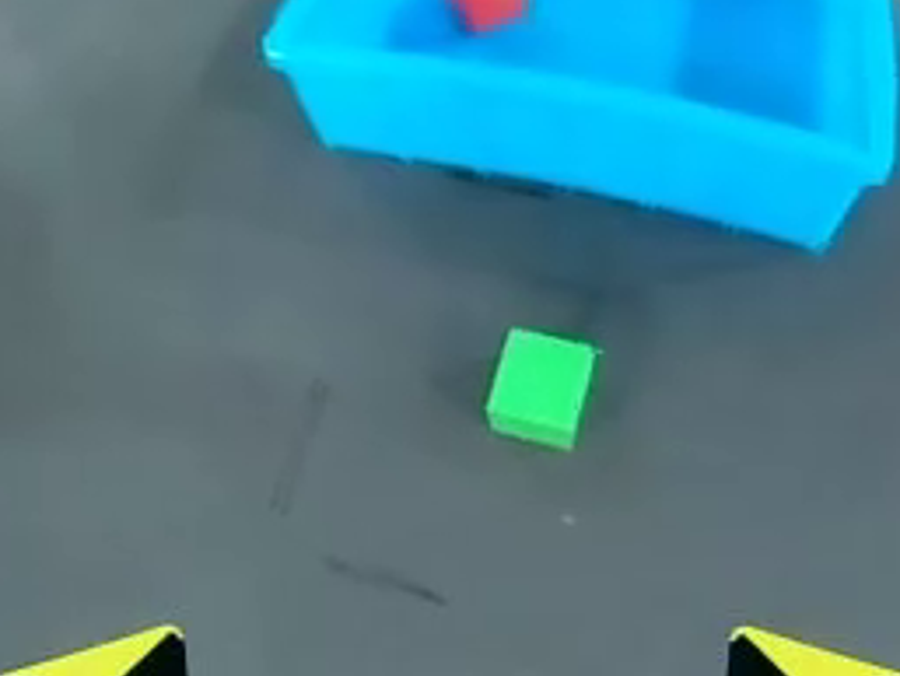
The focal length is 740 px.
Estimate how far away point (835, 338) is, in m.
0.27
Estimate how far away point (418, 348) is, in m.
0.28
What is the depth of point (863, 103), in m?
0.22
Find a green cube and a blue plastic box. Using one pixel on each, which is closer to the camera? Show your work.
Green cube: pixel (541, 383), depth ≈ 24.4 cm
Blue plastic box: pixel (698, 68), depth ≈ 30.4 cm
Depths: 24.4 < 30.4
Closer to the camera: green cube
